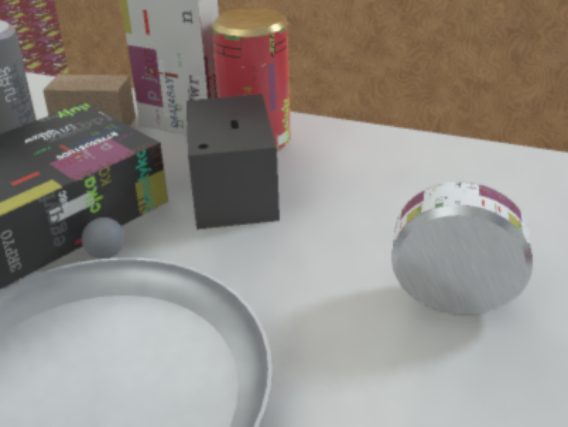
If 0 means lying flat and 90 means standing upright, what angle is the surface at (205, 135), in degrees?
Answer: About 0°.
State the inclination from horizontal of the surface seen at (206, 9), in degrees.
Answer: About 90°.
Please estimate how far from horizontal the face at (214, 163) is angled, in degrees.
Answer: About 90°.
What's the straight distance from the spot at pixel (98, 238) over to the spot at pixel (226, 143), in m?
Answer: About 0.12 m.
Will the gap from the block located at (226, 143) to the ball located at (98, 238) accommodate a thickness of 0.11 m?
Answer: Nope.
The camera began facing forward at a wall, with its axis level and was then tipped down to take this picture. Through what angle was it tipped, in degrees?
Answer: About 35°.
